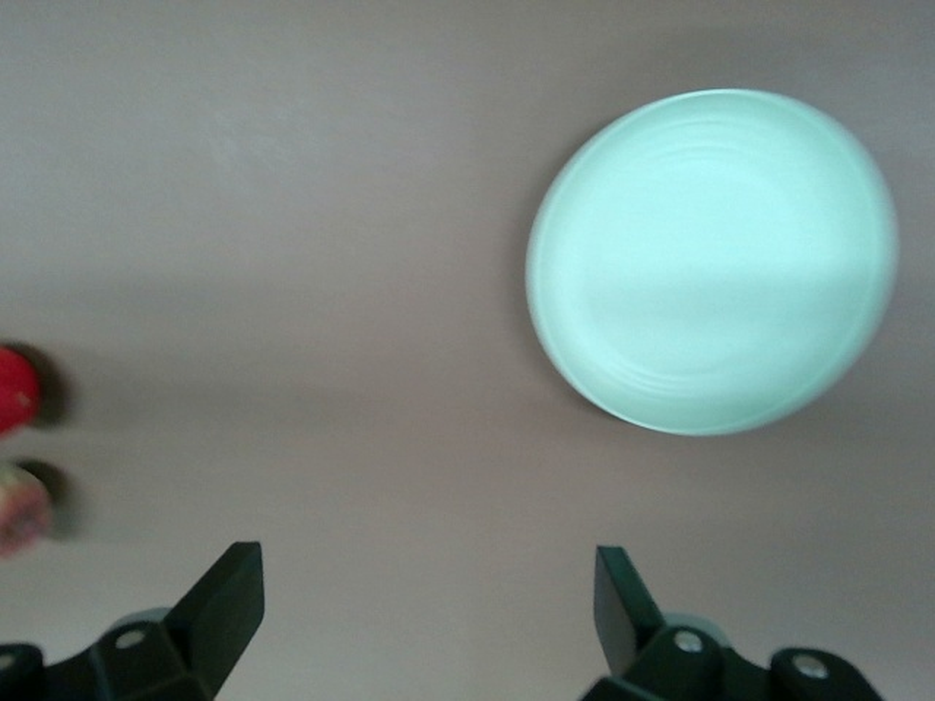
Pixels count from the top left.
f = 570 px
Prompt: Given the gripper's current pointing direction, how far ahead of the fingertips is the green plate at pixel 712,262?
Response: 0.232 m

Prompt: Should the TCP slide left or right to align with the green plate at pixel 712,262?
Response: right

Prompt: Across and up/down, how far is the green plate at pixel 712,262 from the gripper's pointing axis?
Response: 0.178 m right, 0.095 m up

